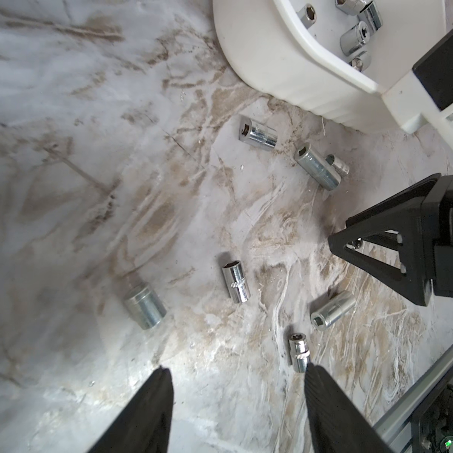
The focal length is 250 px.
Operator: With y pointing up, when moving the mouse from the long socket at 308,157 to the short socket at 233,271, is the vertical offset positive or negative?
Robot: negative
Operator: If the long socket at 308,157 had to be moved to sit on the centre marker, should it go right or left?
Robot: left
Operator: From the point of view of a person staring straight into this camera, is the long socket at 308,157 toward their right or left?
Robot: left
